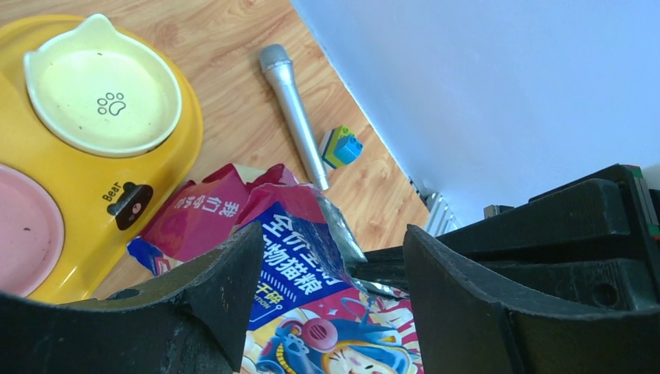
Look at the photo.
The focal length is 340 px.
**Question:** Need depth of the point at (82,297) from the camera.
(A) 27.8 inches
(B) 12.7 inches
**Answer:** (B)

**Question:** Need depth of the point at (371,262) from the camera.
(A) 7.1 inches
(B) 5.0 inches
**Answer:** (A)

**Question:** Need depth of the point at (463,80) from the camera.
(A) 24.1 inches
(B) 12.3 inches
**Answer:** (A)

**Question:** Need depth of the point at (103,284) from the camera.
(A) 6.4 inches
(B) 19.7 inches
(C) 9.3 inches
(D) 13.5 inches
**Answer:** (D)

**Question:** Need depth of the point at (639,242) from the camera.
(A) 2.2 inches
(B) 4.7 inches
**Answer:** (B)

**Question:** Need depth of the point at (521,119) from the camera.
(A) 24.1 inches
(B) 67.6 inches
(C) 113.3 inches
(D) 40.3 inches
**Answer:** (A)

